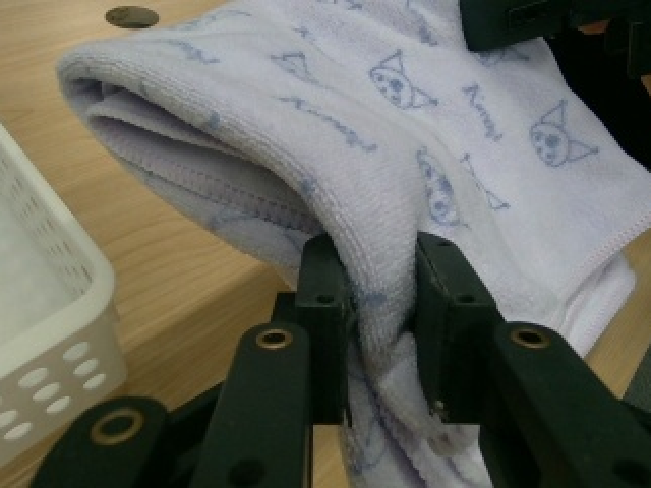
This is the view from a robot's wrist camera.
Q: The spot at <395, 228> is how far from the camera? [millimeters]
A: 95 millimeters
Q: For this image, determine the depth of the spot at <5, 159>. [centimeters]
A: 19.6 centimeters
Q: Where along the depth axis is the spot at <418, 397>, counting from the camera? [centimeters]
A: 9.2 centimeters
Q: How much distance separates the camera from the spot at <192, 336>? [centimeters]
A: 23.1 centimeters
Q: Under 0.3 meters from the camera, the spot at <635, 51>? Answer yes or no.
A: yes
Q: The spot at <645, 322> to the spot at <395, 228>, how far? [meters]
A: 0.277 meters
